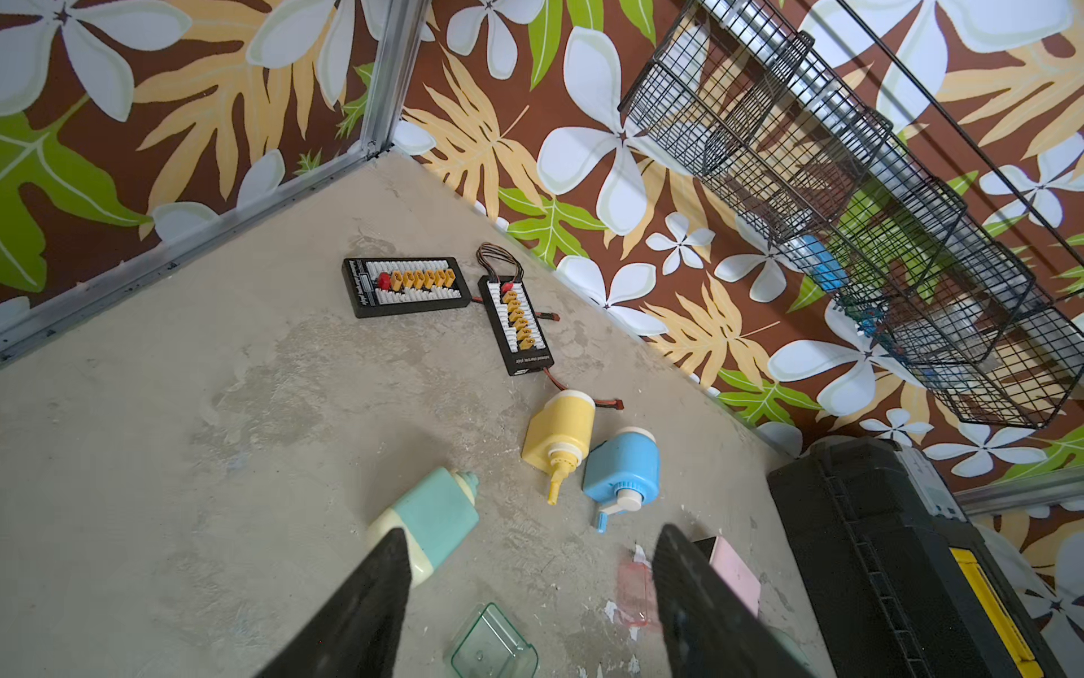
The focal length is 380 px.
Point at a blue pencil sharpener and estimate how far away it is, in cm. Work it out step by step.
Location: (623, 462)
Edge pixels: (588, 496), (658, 450)
Size in the image = √((658 - 588)² + (496 - 450)²) = 84 px
True size ≈ 9.6 cm
Distance from the camera = focal length · true size / size in the image = 380 · 9.6 / 84 = 43.4 cm
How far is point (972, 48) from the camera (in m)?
0.378
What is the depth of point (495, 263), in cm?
57.8
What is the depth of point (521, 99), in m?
0.543
